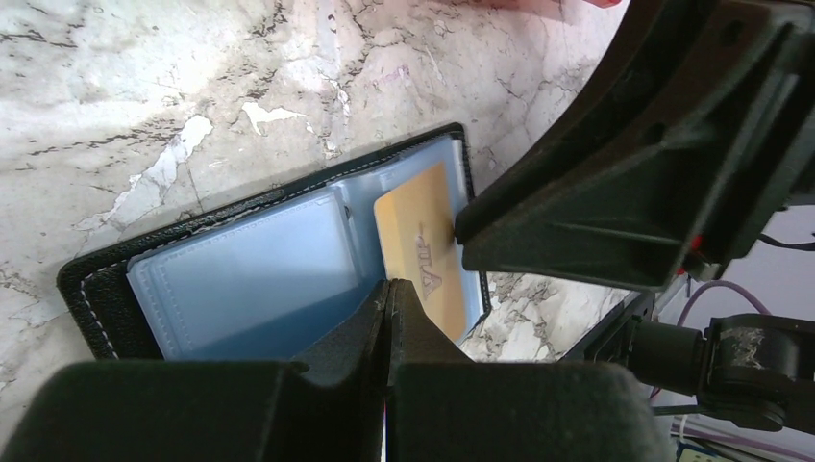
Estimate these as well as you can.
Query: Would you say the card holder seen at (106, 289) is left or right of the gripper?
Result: left
